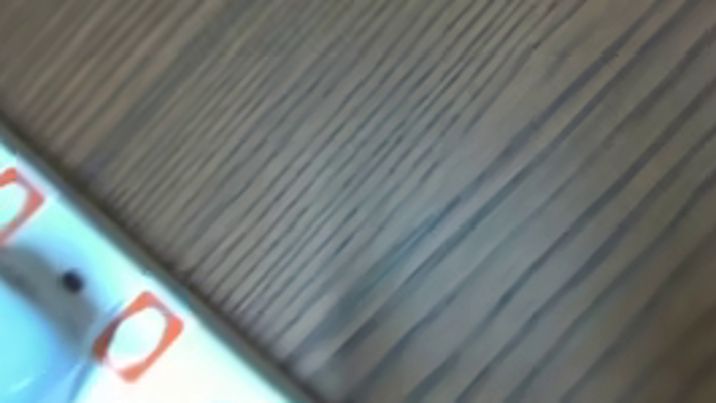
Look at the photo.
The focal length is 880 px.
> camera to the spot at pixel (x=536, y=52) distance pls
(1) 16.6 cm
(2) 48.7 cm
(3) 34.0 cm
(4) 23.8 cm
(4)
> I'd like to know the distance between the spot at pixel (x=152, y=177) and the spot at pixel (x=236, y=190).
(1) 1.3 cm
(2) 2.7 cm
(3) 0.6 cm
(2)
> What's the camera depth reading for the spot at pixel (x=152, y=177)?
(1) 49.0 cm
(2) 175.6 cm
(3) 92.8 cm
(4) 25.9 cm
(4)
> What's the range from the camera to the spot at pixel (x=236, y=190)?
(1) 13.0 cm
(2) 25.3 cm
(2)
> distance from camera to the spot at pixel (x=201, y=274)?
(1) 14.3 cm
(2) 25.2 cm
(2)
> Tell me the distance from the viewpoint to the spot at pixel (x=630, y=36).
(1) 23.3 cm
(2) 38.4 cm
(1)
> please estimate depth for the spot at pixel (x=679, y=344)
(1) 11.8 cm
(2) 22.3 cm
(2)
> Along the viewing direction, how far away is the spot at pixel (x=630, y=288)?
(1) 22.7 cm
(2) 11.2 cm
(1)
